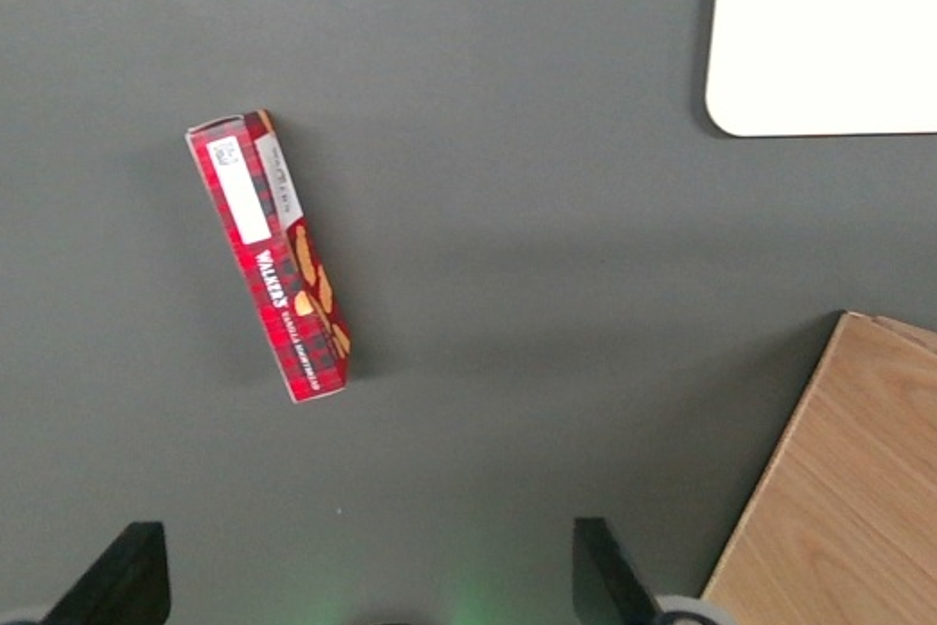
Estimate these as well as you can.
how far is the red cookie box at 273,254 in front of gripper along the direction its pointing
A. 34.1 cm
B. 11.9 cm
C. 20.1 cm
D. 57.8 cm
A.
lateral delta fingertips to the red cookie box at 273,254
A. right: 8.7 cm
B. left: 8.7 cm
B.
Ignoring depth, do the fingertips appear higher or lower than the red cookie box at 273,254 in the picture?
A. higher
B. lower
B.
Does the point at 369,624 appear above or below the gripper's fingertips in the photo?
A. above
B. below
B.
